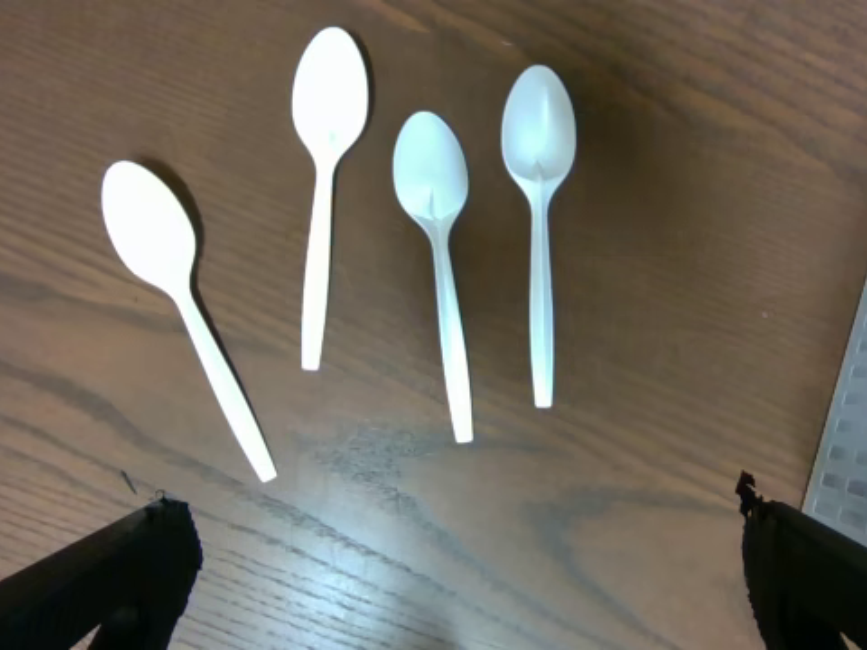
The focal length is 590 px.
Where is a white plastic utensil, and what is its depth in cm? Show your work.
Position in the image: (537, 114)
Edge pixels: (539, 65), (539, 407)
Apparent span = 407 − 65 = 342 px
Physical span ≈ 17.1 cm
Depth = focal length × physical span ÷ apparent span = 590 × 17.1 ÷ 342 = 29.5 cm
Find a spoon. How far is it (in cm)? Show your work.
Position in the image: (147, 222)
Edge pixels: (117, 164), (274, 477)
Apparent span = √((274 − 117)² + (477 − 164)²) = 350 px
Physical span ≈ 17.0 cm
Depth = focal length × physical span ÷ apparent span = 590 × 17.0 ÷ 350 = 28.7 cm
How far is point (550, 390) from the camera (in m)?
0.292
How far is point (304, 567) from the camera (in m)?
0.283
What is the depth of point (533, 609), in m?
0.285
